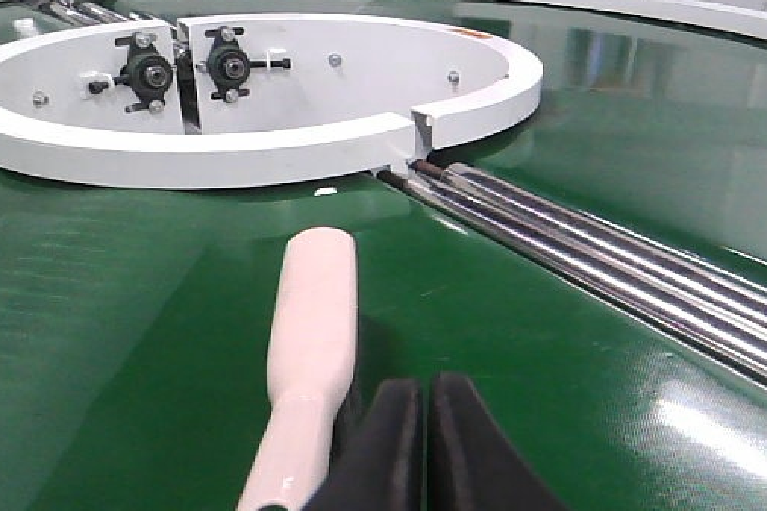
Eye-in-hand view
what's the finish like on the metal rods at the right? they're smooth and shiny, with bright streaks of reflected light along them.
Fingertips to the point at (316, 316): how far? 0.221 m
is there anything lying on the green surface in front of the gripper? yes, a pale pinkish-white bottle-like object with a narrower end is lying there.
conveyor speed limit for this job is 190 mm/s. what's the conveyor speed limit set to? 190 mm/s
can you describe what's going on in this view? a pale, smooth object with a narrower end lies on a shiny green conveyor-like surface, with dark gripper fingers at the bottom edge. shiny metal rollers run off to the right, and a curved white frame with black bolted fittings sits at the back.
